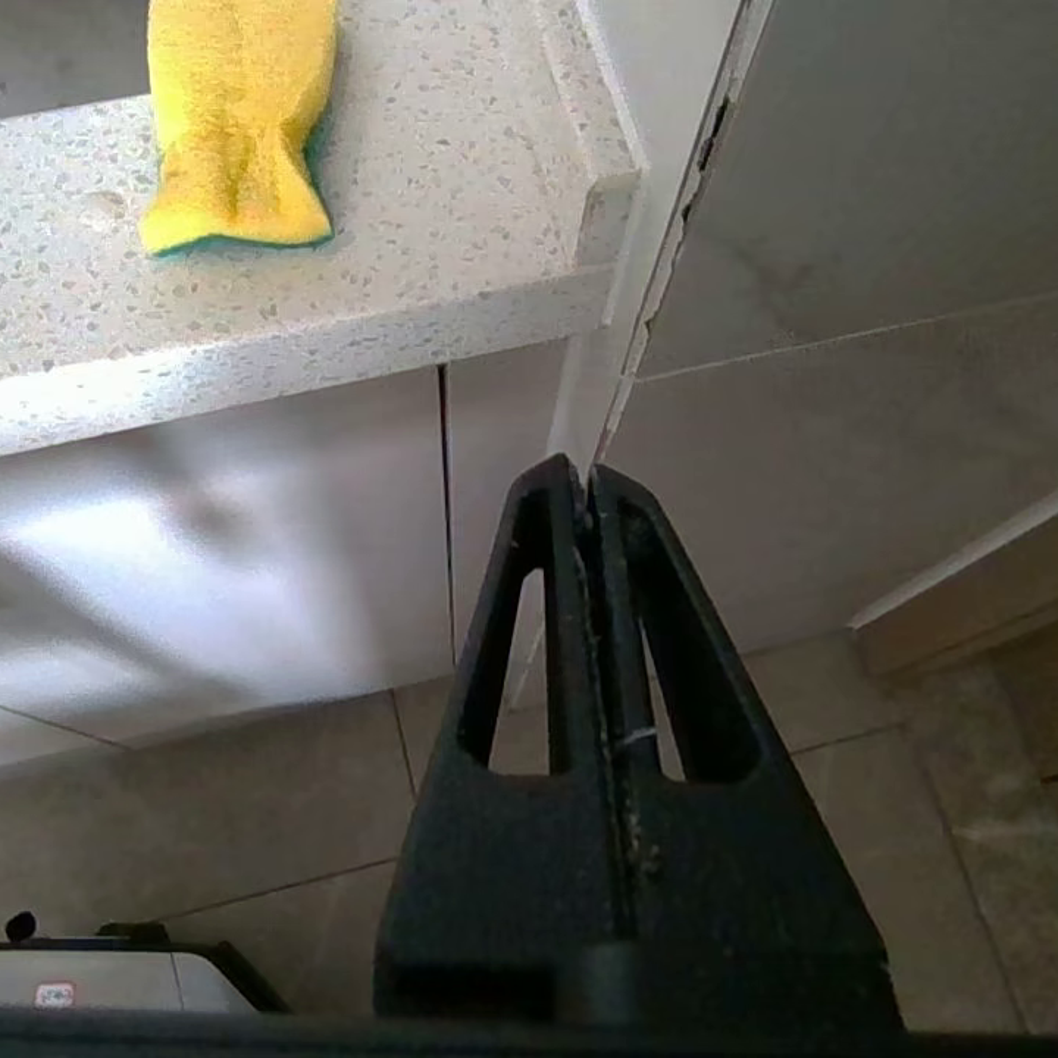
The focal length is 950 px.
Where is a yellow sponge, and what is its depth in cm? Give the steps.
Position in the image: (243, 53)
Edge pixels: (155, 124), (311, 128)
Span in pixels = sqrt((311 - 155)^2 + (128 - 124)^2) = 156 px
Real span ≈ 5.0 cm
Depth = focal length * real span / span in pixels = 950 * 5.0 / 156 = 30.4 cm
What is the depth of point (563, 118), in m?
0.287
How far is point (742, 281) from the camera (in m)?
0.307
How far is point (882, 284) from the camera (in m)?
0.333
